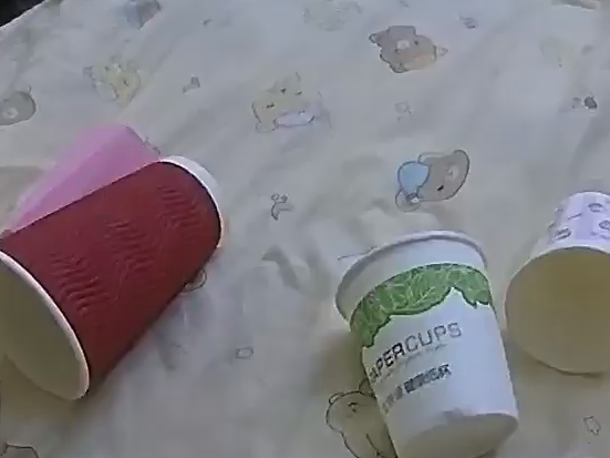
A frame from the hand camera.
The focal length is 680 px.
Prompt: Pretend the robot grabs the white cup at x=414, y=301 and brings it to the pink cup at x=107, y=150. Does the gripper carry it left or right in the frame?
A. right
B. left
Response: B

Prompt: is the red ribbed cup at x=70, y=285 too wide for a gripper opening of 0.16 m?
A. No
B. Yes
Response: A

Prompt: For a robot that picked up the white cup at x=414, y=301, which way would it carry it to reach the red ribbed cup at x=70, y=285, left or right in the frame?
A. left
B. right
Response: A

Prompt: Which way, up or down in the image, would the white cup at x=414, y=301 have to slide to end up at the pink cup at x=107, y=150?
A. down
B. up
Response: B

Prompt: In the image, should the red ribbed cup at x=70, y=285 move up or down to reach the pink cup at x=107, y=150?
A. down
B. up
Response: B

